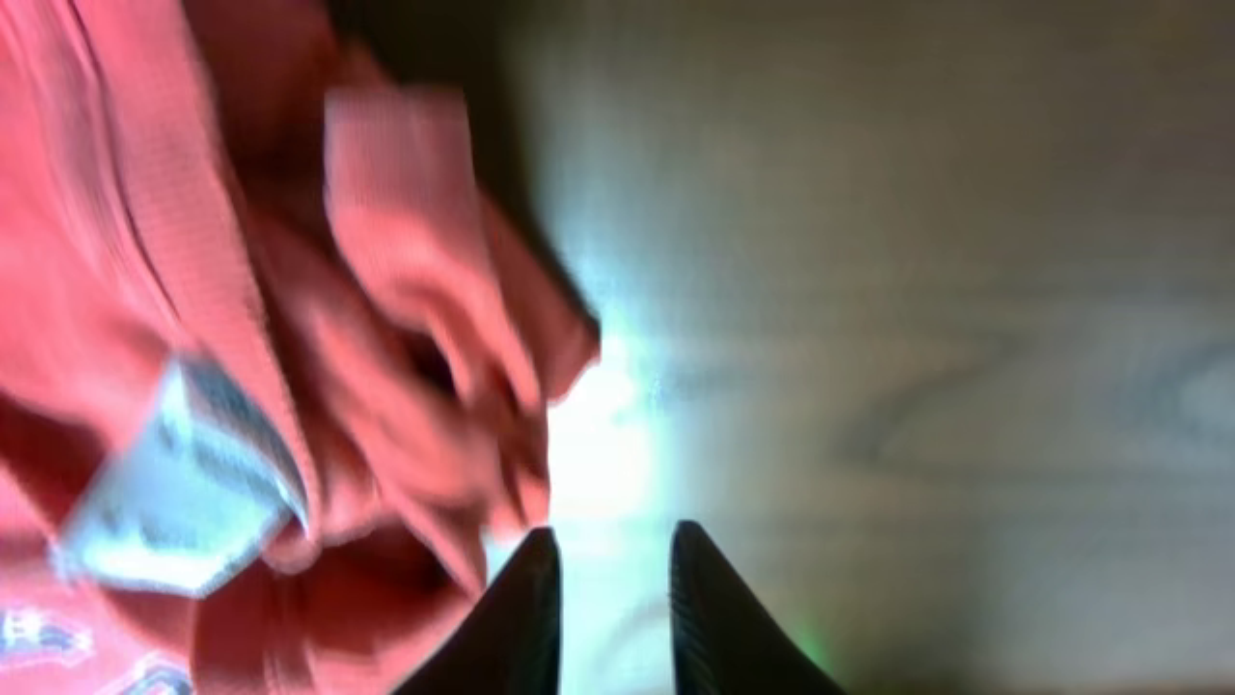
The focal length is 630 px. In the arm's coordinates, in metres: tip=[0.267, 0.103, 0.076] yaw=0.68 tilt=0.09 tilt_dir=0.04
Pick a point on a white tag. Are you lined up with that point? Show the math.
White tag: at (186, 502)
Going straight down, the gripper lands at: (589, 320)
Error right in the image ≈ -0.081 m
Error up in the image ≈ -0.010 m
Image right, in the arm's axes = (cos(yaw), sin(yaw)) = (cos(0.68), sin(0.68)) = (0.778, 0.629)
Image up, in the arm's axes = (-sin(yaw), cos(yaw)) = (-0.629, 0.778)
Move = error right × image right + error up × image up = -0.081 × (0.778, 0.629) + (-0.010) × (-0.629, 0.778) = (-0.057, -0.059) m
New position = tip + move = (0.267, 0.103) + (-0.057, -0.059) = (0.210, 0.044) m
Distance to move = √((-0.057)² + (-0.059)²) = 0.082 m
Lined up (within 0.02 m)? 0.082 ≥ 0.02, so no
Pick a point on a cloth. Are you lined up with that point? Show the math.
Cloth: at (251, 222)
Going straight down, the gripper lands at: (589, 320)
Error right in the image ≈ -0.059 m
Error up in the image ≈ 0.044 m
Image right, in the arm's axes = (cos(yaw), sin(yaw)) = (cos(0.68), sin(0.68)) = (0.778, 0.629)
Image up, in the arm's axes = (-sin(yaw), cos(yaw)) = (-0.629, 0.778)
Move = error right × image right + error up × image up = -0.059 × (0.778, 0.629) + 0.044 × (-0.629, 0.778) = (-0.074, -0.003) m
New position = tip + move = (0.267, 0.103) + (-0.074, -0.003) = (0.193, 0.100) m
Distance to move = √((-0.074)² + (-0.003)²) = 0.074 m
Lined up (within 0.02 m)? 0.074 ≥ 0.02, so no
